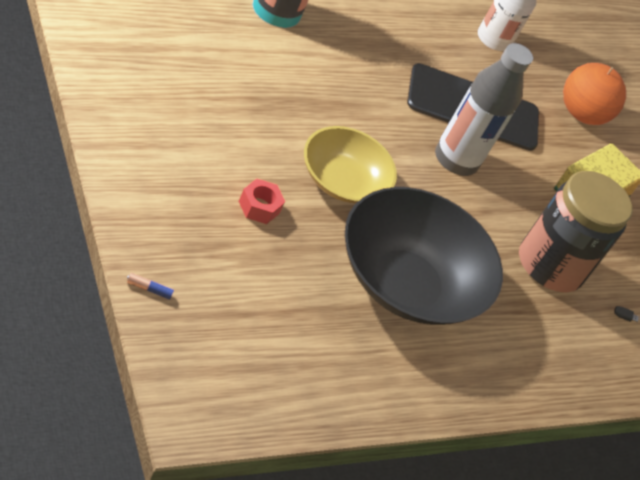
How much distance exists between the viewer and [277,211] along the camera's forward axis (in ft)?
4.722

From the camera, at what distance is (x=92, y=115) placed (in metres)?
1.454

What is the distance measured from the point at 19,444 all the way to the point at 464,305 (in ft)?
2.504

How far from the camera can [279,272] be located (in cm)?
140.5

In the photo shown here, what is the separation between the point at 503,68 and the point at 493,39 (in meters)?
0.257

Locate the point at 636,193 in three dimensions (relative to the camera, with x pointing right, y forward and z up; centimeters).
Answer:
(36.9, 165.8, 5.4)

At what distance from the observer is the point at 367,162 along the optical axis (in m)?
1.530

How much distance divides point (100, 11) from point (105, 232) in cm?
30.9

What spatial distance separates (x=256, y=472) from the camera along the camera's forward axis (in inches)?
50.53

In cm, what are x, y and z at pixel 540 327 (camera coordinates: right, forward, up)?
(22.9, 147.5, -9.1)

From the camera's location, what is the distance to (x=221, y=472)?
126.3cm

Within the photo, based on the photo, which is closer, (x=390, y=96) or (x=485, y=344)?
(x=485, y=344)

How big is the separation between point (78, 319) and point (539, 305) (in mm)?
825

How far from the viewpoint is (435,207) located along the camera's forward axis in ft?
4.854

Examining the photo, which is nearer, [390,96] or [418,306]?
[418,306]

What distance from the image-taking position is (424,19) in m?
1.732

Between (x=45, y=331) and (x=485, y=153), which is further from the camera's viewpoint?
(x=45, y=331)
